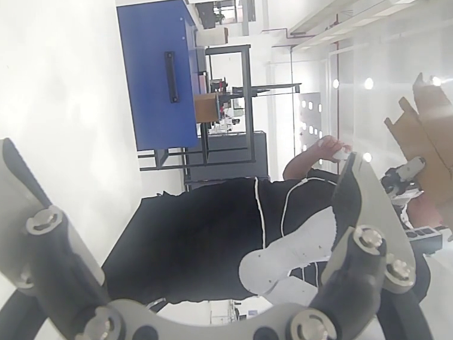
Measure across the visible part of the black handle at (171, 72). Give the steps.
Actual span: about 13.7 cm
Edge pixels: (169, 51), (174, 102)
Apparent span = sqrt((174 - 169)^2 + (102 - 51)^2) = 51 px
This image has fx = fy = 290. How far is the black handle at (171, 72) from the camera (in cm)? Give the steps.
Distance from the camera = focal length * actual span / apparent span = 290 * 13.7 / 51 = 77.9 cm
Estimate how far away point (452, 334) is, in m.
4.120
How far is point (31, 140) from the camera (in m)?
0.341
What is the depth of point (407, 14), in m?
5.303
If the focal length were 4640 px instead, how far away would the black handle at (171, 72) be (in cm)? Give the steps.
Distance from the camera = focal length * actual span / apparent span = 4640 * 13.7 / 51 = 1246.4 cm
